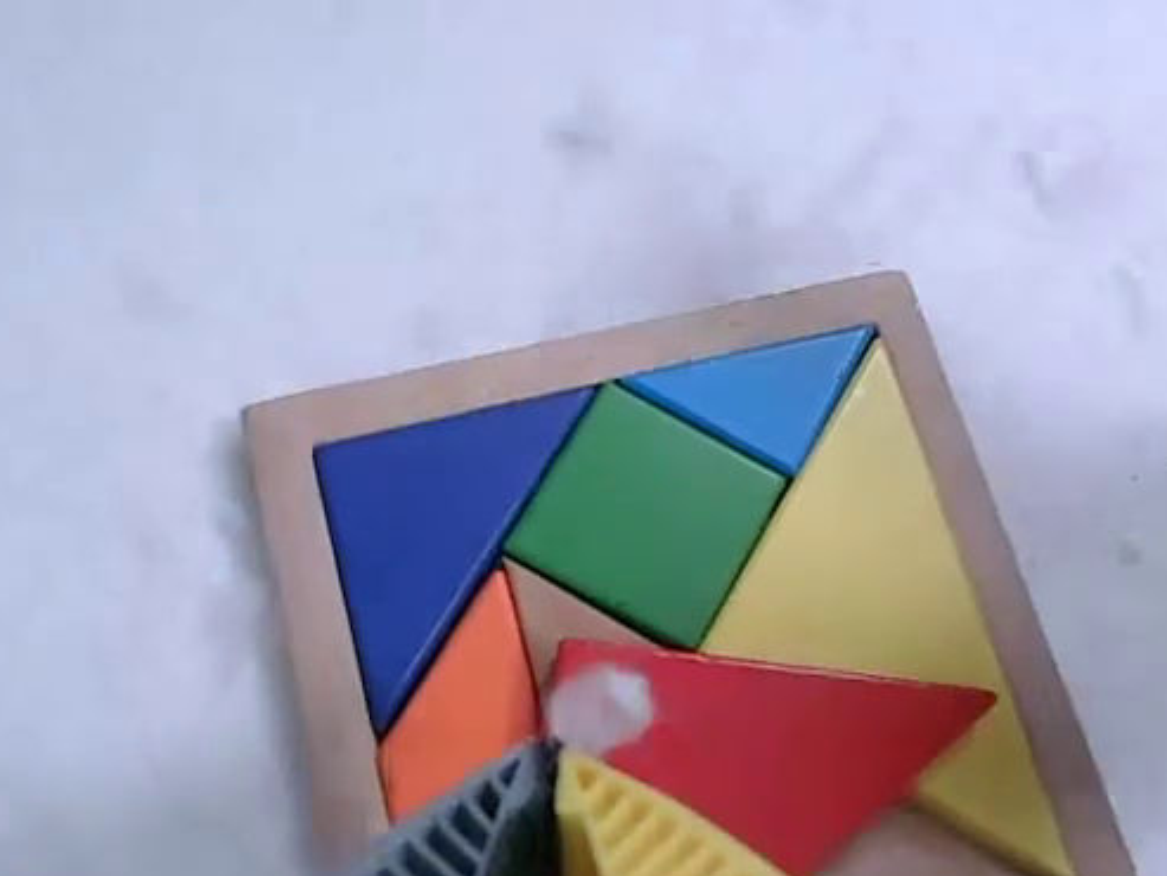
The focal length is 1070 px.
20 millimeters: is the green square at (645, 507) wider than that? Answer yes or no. yes
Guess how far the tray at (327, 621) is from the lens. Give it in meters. 0.173 meters
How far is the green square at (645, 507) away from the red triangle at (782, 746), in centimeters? 4.5 centimeters
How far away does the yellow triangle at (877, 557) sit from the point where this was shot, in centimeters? 18.3 centimeters
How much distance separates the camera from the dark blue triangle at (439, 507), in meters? 0.179 meters
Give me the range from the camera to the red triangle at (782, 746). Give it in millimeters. 169 millimeters
